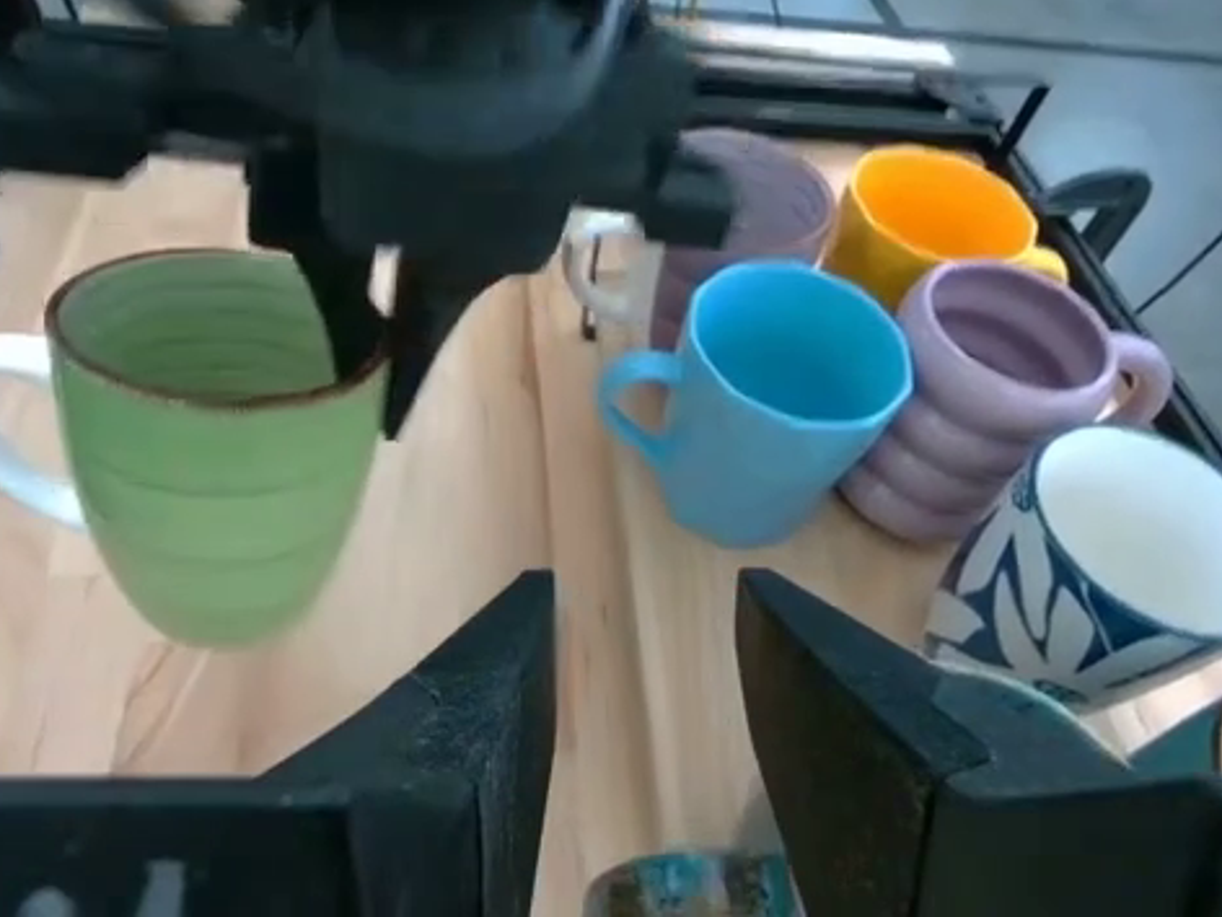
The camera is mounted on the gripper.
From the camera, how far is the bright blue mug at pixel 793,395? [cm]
36.5 cm

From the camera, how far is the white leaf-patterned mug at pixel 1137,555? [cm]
26.9 cm

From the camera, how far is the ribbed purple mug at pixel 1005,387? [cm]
30.8 cm

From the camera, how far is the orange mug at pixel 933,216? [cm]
41.3 cm

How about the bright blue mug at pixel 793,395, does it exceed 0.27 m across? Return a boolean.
false

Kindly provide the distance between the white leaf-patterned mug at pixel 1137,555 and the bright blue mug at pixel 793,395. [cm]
14.2 cm

